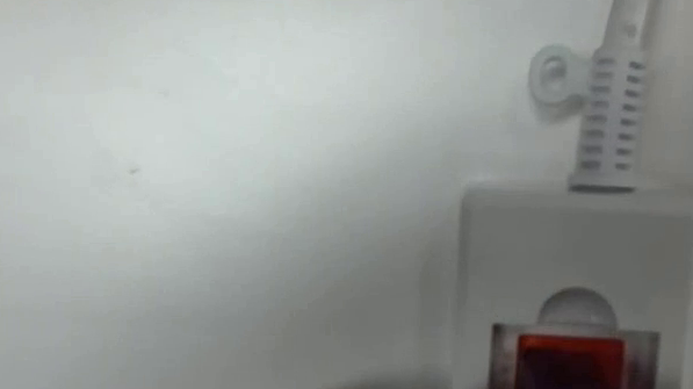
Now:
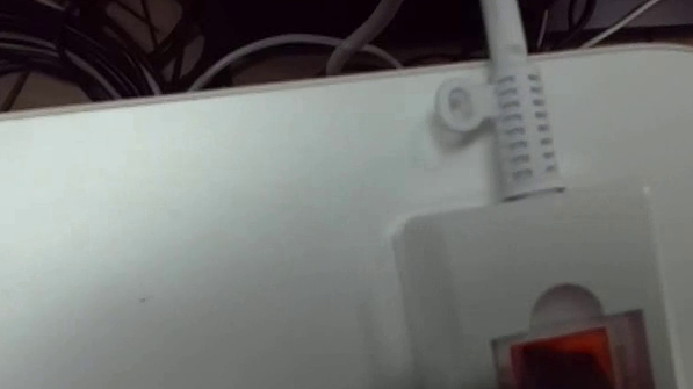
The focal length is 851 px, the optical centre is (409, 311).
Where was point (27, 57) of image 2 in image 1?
out of view
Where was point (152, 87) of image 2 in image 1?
out of view
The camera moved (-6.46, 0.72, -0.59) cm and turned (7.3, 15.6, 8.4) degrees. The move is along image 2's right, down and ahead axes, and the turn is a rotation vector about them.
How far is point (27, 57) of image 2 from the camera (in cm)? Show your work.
Same point in image 1: out of view, so can't triangulate
Estimated depth ≈ 83.9 cm
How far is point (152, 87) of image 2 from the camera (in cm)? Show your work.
Same point in image 1: out of view, so can't triangulate
Estimated depth ≈ 85.5 cm
